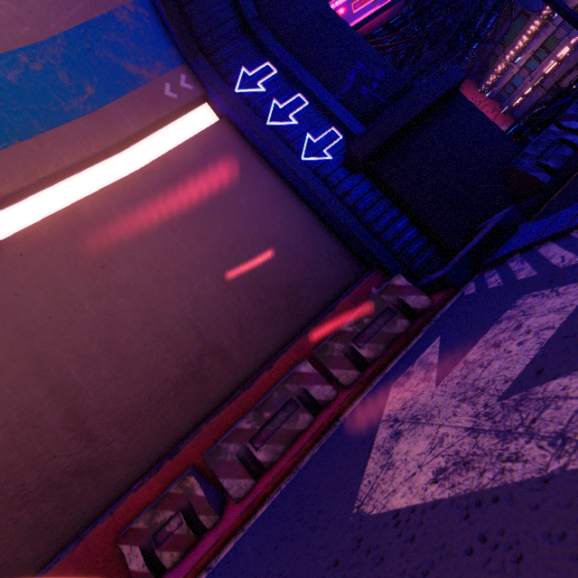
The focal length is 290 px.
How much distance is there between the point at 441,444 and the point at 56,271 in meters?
8.30

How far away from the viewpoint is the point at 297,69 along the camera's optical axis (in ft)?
27.5

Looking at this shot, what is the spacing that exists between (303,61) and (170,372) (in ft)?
31.6

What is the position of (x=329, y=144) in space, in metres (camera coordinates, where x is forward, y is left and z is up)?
(8.18, -1.14, 4.08)

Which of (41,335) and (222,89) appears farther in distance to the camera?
(222,89)

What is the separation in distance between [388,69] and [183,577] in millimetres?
12676

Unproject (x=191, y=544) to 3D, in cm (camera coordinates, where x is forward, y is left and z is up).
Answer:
(454, 154, -400)

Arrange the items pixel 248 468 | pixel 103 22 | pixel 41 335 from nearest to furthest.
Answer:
1. pixel 248 468
2. pixel 41 335
3. pixel 103 22

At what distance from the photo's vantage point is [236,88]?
27.3 ft

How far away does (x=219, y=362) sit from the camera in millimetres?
6914

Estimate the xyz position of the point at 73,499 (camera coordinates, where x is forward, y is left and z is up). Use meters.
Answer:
(5.55, 4.14, -4.05)

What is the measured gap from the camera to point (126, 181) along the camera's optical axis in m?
7.81

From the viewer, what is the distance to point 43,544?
206 inches

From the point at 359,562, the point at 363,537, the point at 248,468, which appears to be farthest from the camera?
the point at 248,468

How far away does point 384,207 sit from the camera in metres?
7.89

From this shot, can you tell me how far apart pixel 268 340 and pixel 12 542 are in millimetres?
5861

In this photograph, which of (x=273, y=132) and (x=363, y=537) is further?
(x=273, y=132)

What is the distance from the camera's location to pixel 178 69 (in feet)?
27.0

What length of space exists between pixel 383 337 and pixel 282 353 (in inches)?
91.9

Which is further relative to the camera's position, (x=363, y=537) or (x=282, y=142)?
(x=282, y=142)

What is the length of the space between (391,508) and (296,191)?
24.7 feet

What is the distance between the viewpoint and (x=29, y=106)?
6953 millimetres

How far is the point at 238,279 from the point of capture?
7.61 metres
